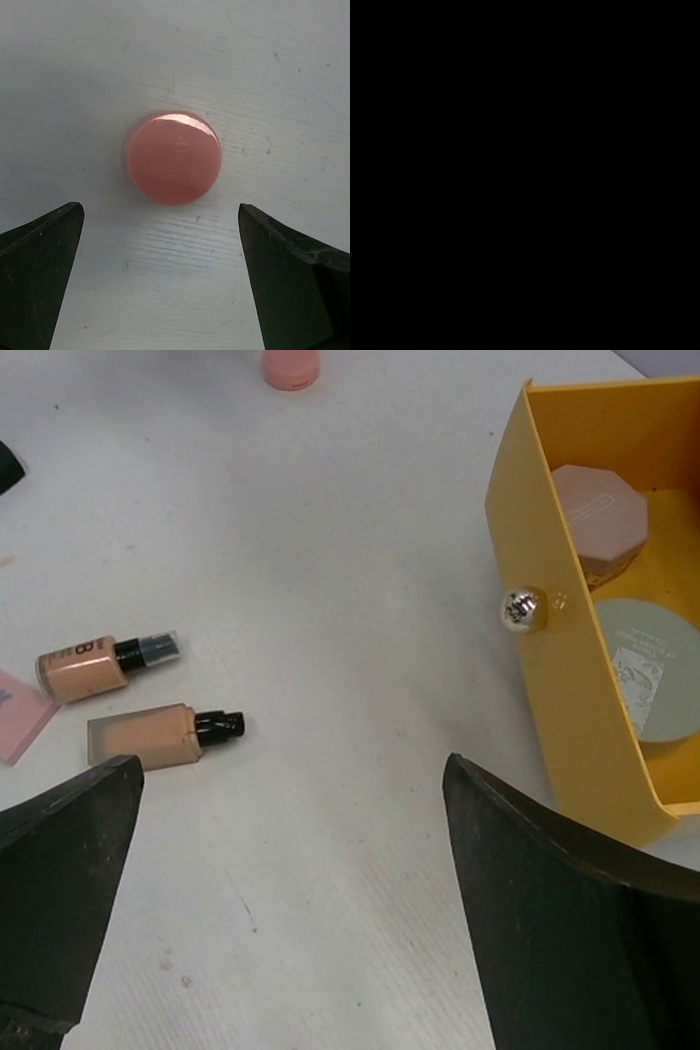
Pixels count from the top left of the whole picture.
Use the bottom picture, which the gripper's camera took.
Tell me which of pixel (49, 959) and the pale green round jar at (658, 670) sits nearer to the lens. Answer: Looks like pixel (49, 959).
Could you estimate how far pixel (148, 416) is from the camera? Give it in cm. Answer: About 52.5cm from the camera.
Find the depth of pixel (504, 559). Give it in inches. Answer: Close to 12.4in.
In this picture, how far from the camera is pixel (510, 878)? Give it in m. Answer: About 0.103m.
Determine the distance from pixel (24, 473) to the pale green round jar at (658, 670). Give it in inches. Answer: About 20.4in apart.
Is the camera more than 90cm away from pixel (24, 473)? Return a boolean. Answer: False
